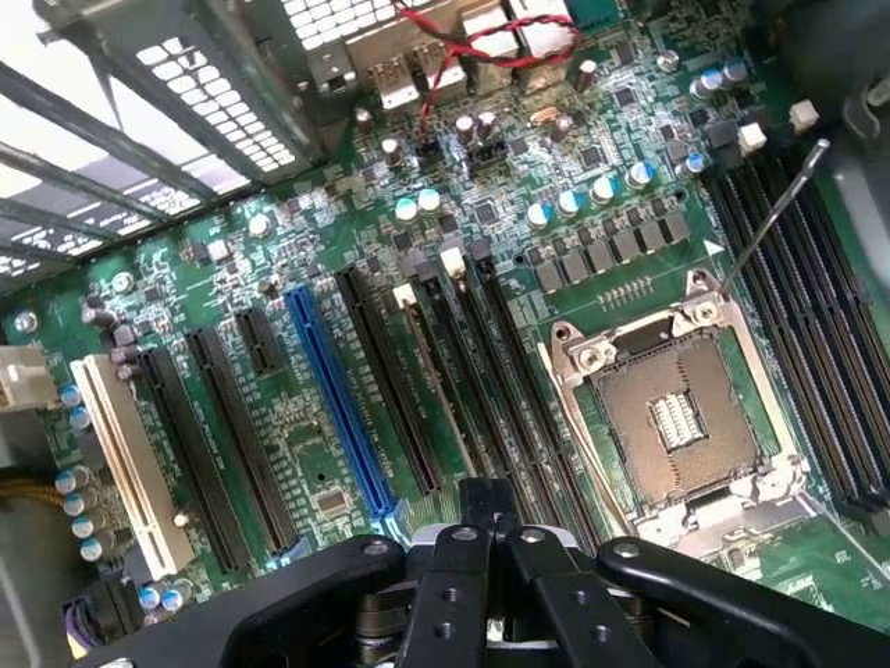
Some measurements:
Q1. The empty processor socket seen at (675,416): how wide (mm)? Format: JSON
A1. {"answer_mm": 47}

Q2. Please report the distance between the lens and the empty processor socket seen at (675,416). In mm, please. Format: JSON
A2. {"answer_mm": 207}

